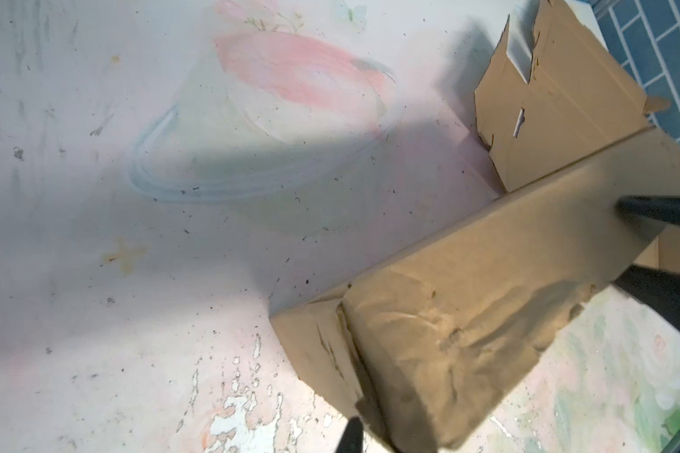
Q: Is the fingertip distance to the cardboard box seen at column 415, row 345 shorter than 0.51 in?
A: no
